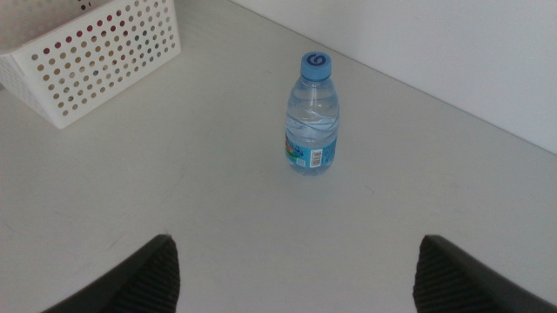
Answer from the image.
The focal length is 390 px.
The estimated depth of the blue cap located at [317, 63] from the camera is 41 centimeters.
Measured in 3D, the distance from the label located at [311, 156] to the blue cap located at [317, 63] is 12 centimeters.
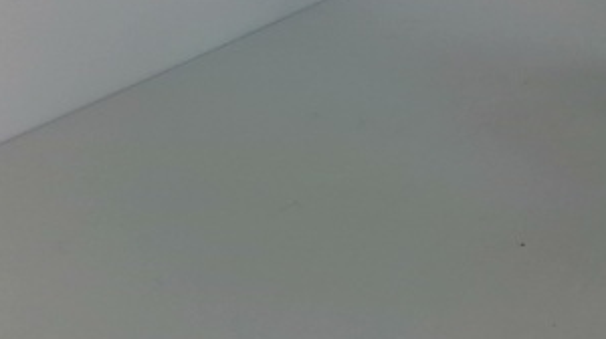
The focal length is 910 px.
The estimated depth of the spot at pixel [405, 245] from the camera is 61 centimeters.
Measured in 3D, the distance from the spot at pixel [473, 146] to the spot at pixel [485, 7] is 21 centimeters.
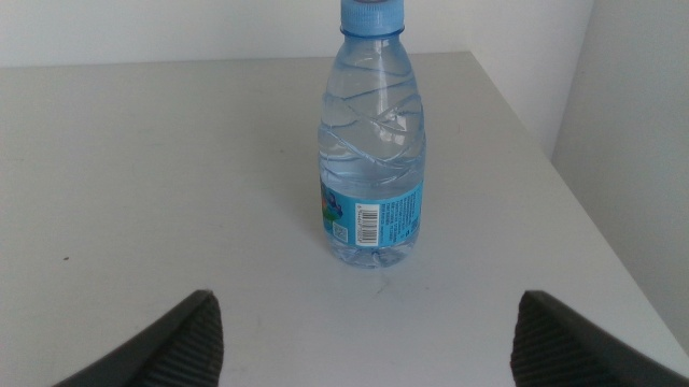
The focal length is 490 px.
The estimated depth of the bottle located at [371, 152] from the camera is 27 centimeters.
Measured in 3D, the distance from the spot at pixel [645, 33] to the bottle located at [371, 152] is 43 centimeters.
